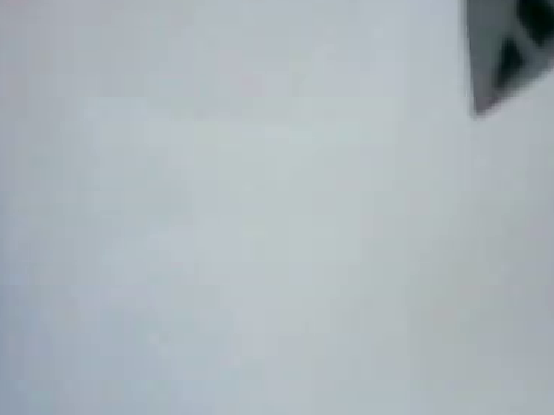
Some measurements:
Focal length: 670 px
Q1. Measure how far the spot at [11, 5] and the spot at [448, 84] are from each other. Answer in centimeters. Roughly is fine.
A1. 15 cm

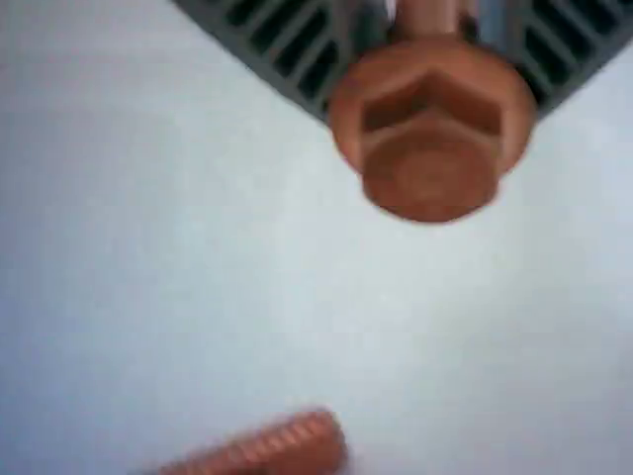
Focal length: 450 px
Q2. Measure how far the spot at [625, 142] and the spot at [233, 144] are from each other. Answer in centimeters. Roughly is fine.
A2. 11 cm

